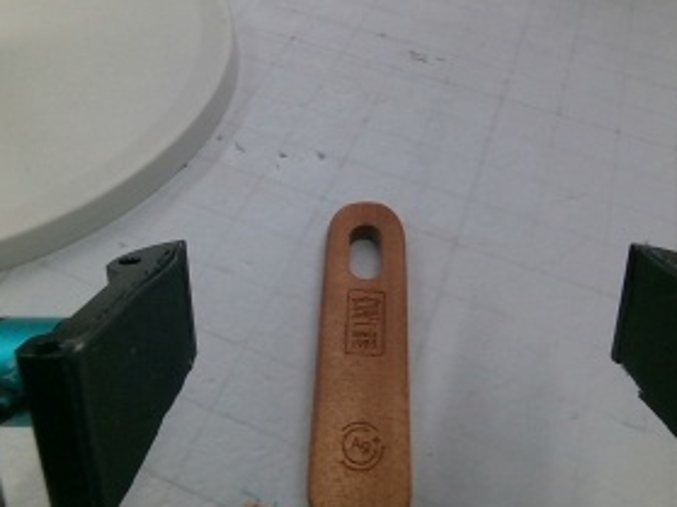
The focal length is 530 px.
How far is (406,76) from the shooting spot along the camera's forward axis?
22.1 centimetres

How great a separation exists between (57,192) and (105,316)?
111mm

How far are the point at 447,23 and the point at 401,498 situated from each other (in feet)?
0.682

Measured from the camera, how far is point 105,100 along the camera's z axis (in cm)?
19.0

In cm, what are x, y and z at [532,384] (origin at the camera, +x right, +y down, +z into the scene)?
(5.5, 3.7, 14.9)

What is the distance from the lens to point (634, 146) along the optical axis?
0.203 metres

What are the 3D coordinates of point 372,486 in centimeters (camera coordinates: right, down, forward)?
(0.8, 5.5, 12.4)

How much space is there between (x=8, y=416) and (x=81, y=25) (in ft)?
0.641

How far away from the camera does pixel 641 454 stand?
0.139 meters

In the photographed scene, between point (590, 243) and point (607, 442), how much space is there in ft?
0.218

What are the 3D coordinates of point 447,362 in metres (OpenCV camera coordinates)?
(0.032, 0.031, 0.152)

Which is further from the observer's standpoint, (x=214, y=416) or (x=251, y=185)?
(x=251, y=185)

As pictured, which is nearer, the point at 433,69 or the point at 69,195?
the point at 69,195

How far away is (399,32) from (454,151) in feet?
0.250

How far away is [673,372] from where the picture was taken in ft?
0.271

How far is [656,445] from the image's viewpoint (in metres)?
0.140

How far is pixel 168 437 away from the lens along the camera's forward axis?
0.138 metres

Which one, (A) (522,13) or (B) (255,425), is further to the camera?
(A) (522,13)

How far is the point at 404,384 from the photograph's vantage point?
0.455ft

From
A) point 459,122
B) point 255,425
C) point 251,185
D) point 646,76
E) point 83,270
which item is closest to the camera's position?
point 255,425

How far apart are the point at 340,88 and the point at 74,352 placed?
0.173 m

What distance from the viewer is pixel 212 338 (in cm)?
15.4

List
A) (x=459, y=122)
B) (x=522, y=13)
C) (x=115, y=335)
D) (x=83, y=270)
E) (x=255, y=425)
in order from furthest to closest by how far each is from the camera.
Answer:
(x=522, y=13), (x=459, y=122), (x=83, y=270), (x=255, y=425), (x=115, y=335)
